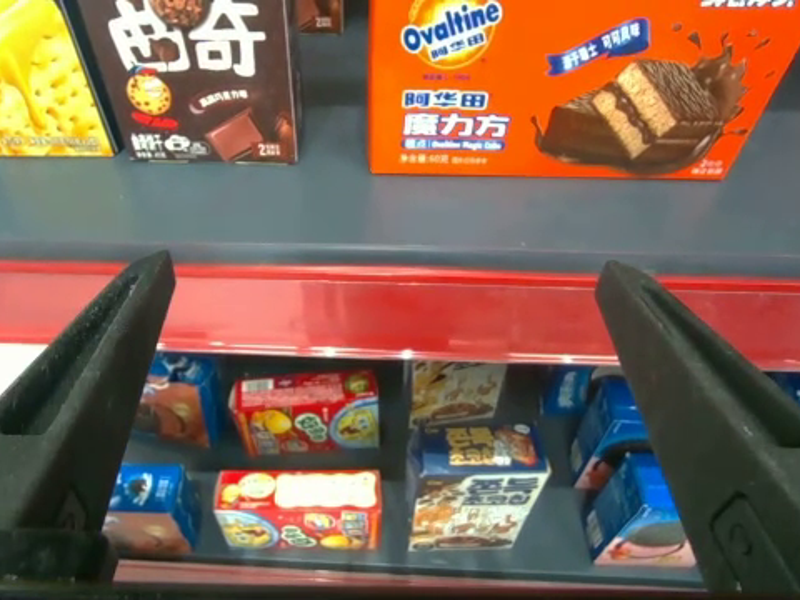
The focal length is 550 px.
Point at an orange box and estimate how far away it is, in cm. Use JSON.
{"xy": [605, 89], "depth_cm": 21.7}
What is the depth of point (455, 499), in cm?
45.1
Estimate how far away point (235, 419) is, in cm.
56.0
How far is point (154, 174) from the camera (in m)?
0.27
